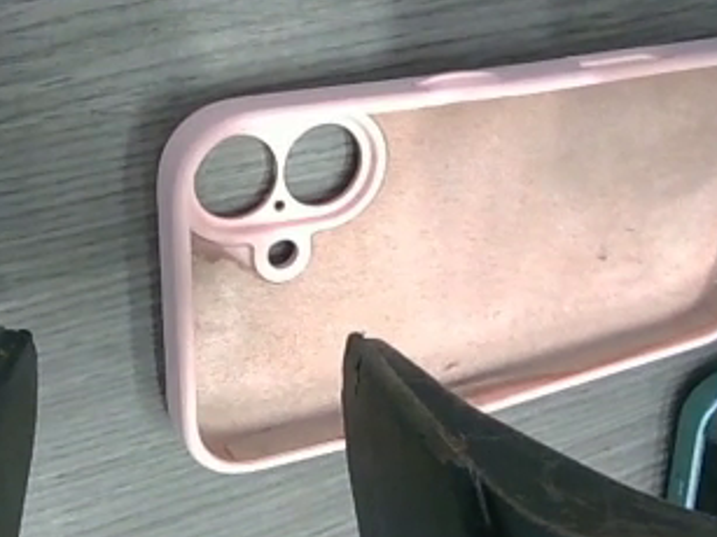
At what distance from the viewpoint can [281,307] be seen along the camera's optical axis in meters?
0.186

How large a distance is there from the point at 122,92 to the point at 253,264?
0.043 m

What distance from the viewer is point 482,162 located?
0.197 m

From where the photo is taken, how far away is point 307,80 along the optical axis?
0.169 m

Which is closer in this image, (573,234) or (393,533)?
(393,533)

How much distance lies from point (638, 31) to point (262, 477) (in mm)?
126

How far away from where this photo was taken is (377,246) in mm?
193

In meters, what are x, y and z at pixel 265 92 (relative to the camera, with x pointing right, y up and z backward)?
(-0.017, 0.032, -0.166)

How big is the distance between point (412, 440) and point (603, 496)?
25mm

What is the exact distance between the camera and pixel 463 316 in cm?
21.3

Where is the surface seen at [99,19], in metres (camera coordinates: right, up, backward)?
(-0.042, 0.041, -0.145)

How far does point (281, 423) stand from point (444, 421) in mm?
97

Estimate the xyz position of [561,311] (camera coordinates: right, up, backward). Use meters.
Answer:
(0.047, -0.010, -0.229)

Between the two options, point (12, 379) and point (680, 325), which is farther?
point (680, 325)

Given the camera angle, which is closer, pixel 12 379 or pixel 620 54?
pixel 12 379

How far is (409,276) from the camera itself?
7.89 inches

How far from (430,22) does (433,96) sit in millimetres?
14

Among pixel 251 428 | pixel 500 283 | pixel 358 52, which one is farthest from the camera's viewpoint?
pixel 500 283

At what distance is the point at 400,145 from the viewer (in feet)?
0.604

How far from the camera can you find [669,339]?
24.8 centimetres

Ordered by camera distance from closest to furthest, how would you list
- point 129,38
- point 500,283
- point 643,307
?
1. point 129,38
2. point 500,283
3. point 643,307

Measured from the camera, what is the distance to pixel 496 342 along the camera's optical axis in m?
0.222
